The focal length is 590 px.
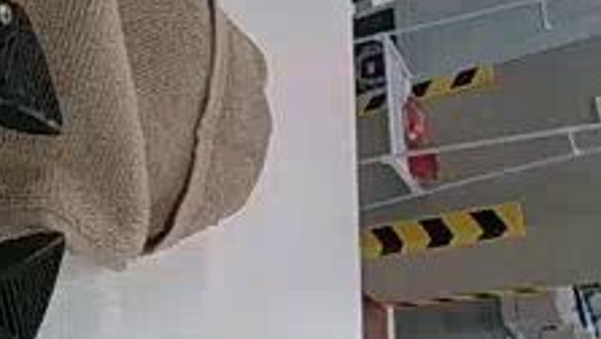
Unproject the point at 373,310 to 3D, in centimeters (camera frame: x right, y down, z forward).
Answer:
(35.1, 69.8, 289.6)

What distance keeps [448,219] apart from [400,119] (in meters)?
0.41

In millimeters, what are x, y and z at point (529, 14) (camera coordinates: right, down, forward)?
(889, -605, 2350)

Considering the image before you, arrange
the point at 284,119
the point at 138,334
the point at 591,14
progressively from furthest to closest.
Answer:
1. the point at 591,14
2. the point at 284,119
3. the point at 138,334

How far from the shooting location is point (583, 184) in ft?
6.56

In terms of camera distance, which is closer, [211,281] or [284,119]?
[211,281]

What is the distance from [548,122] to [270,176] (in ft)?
6.40

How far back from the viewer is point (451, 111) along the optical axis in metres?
2.37

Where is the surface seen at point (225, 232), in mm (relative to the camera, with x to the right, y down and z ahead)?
(-49, 41, 371)

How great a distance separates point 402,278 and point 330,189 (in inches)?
83.71

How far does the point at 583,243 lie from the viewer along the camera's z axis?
2.19 metres

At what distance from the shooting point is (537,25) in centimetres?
232.9

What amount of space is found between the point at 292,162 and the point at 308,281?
98 mm

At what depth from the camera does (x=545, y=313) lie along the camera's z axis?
250.36 inches

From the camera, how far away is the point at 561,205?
6.592ft

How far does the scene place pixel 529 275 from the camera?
2499mm

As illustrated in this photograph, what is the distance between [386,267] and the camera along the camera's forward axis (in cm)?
247.5

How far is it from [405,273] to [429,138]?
0.59 m

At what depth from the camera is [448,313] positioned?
4264 mm

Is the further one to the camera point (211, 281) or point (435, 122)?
point (435, 122)

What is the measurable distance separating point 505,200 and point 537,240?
22.3cm

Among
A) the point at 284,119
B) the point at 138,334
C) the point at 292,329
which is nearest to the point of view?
the point at 138,334
